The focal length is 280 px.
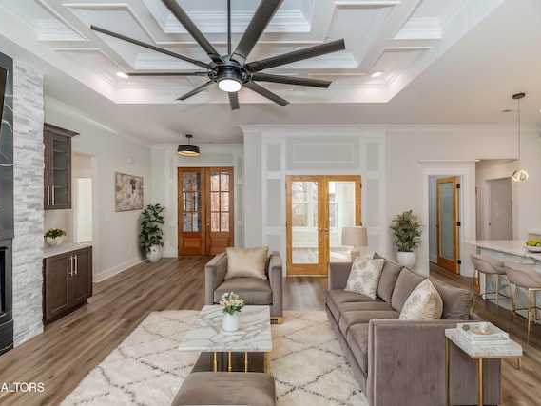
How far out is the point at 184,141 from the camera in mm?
6982

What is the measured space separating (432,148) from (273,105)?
346cm

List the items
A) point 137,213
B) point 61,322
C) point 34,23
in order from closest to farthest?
point 34,23 → point 61,322 → point 137,213

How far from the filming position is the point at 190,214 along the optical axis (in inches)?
299

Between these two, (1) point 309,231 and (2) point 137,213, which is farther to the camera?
(2) point 137,213

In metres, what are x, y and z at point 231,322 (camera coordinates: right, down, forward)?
(-0.32, 0.98, 2.29)

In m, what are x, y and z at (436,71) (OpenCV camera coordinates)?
(1.90, -1.50, 3.27)

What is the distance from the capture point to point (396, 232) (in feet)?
18.2

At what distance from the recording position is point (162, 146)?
7339mm

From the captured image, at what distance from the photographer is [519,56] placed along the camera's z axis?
2.92m

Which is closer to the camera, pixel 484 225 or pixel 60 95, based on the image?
pixel 60 95

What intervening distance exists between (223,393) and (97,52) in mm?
3654

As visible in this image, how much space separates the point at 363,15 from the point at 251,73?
1.27 metres

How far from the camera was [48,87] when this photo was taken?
362 cm

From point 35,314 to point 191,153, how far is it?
169 inches

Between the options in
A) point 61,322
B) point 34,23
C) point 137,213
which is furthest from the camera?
point 137,213

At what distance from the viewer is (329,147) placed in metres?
5.62

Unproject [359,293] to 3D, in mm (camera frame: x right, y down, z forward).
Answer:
(973, 988, 3105)

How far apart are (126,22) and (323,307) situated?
410 cm

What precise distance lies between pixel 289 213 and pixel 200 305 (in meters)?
2.48

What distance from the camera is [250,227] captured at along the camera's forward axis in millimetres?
5631

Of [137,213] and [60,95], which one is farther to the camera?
[137,213]

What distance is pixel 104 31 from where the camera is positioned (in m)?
1.92
